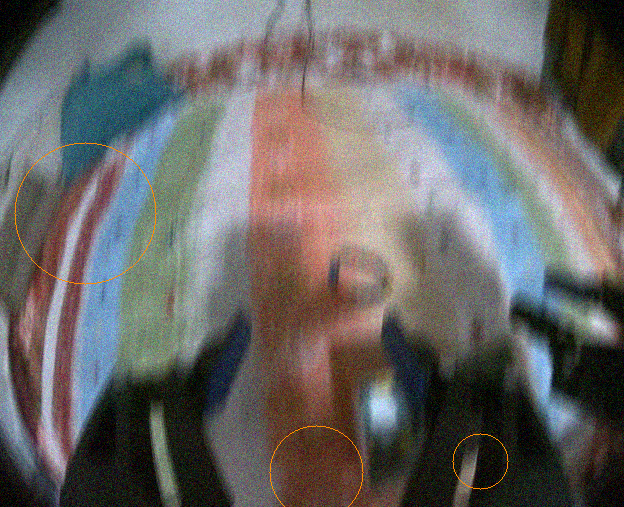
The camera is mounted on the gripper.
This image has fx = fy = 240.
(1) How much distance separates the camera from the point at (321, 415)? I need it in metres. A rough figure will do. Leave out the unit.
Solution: 0.18
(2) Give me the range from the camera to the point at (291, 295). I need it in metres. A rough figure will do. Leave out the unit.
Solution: 0.23
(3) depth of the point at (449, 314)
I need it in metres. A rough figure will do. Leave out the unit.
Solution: 0.22
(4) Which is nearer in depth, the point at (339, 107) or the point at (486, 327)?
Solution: point at (486, 327)
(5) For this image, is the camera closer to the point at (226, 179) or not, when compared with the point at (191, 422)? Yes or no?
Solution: no
